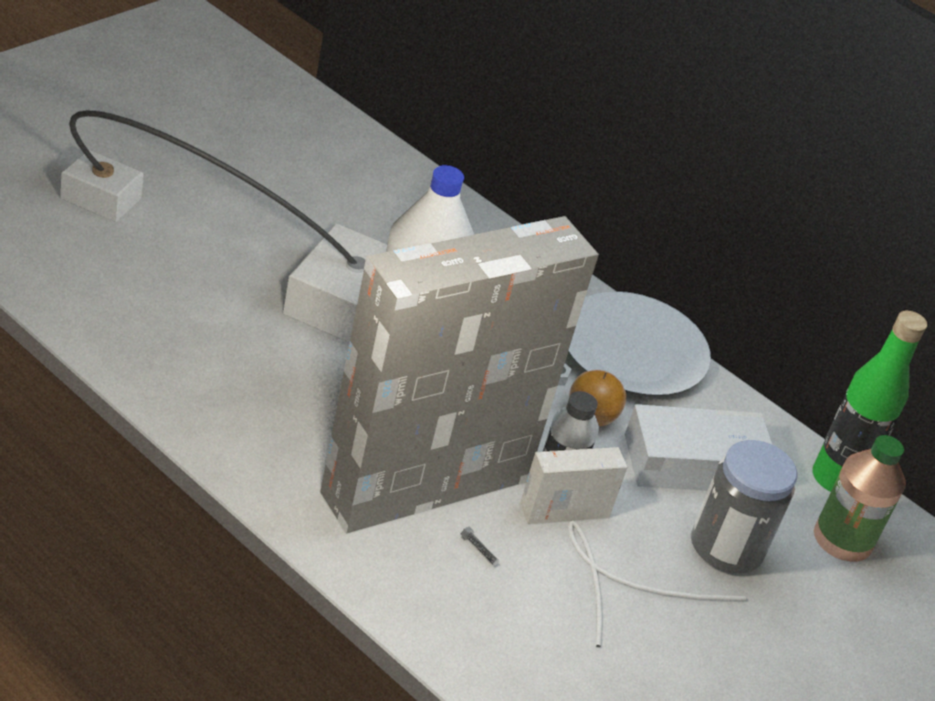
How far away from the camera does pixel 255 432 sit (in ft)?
5.84

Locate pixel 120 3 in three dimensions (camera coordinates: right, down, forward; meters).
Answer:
(-0.702, -0.704, 3.470)

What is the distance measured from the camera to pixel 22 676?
2218 mm

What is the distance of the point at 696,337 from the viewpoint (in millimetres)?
2009

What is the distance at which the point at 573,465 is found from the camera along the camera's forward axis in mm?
1721

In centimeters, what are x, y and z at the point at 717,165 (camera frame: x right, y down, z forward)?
(33.3, -24.7, 228.4)

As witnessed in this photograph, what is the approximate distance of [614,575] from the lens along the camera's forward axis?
171.9 cm

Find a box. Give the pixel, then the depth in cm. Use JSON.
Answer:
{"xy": [453, 369], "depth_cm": 160.7}

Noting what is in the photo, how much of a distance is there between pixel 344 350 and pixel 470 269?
1.273 ft

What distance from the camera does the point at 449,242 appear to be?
5.153 feet

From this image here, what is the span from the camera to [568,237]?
1611 mm

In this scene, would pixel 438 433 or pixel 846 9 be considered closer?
pixel 438 433

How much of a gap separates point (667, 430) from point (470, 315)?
36.1 cm

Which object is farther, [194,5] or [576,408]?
[194,5]

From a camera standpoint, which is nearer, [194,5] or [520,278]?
[520,278]

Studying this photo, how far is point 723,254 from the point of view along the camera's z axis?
2336 millimetres

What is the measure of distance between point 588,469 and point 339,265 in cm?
39.4

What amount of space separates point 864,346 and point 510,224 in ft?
1.64
